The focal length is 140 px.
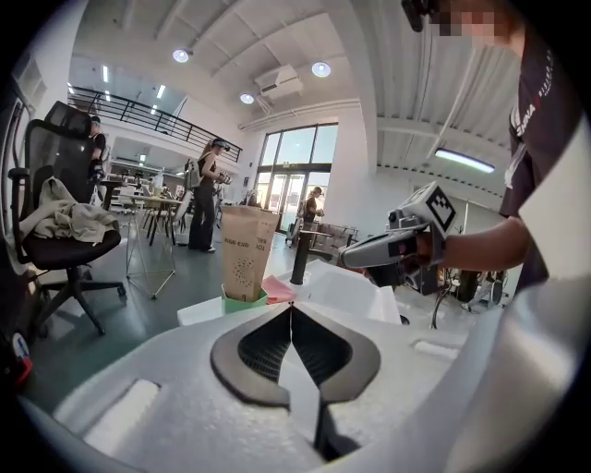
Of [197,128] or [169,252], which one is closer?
[169,252]

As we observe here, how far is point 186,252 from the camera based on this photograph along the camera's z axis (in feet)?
5.143

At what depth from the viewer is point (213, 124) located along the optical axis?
14.929ft

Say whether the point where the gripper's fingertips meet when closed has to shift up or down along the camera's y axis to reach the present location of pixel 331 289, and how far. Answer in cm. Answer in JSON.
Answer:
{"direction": "down", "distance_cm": 14.8}

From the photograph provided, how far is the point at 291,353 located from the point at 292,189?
524.7cm

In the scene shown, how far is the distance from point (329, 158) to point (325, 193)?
1255 mm

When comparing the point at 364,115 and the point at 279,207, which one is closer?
the point at 364,115

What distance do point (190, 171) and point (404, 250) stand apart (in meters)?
2.135

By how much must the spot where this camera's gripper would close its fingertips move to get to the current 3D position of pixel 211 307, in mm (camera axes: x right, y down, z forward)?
(-176, 97, 135)

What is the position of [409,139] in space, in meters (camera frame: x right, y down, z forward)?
(2.137, -1.754, 1.819)

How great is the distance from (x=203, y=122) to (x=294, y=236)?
5908 mm

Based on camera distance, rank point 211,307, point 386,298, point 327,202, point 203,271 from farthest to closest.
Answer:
1. point 327,202
2. point 203,271
3. point 386,298
4. point 211,307

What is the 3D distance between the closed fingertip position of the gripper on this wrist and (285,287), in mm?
309

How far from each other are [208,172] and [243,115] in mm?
6215

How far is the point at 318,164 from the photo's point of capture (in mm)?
4547

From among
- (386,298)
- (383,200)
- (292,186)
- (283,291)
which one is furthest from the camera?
(292,186)

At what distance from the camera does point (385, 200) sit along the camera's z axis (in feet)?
10.767

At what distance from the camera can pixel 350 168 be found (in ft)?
12.134

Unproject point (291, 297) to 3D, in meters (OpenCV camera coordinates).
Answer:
(-0.005, 0.174, 0.361)

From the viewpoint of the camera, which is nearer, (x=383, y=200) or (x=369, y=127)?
(x=369, y=127)

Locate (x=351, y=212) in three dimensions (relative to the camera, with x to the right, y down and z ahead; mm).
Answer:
(1635, -627, 3731)

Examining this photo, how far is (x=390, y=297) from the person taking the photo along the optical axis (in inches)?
17.74

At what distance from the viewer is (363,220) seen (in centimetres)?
357.1

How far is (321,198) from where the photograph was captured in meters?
4.530

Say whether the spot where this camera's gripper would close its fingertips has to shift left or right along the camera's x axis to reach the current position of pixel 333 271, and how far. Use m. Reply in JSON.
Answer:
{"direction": "right", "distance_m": 0.198}

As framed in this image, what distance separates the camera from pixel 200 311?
0.223 metres

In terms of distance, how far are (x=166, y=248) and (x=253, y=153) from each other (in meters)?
5.805
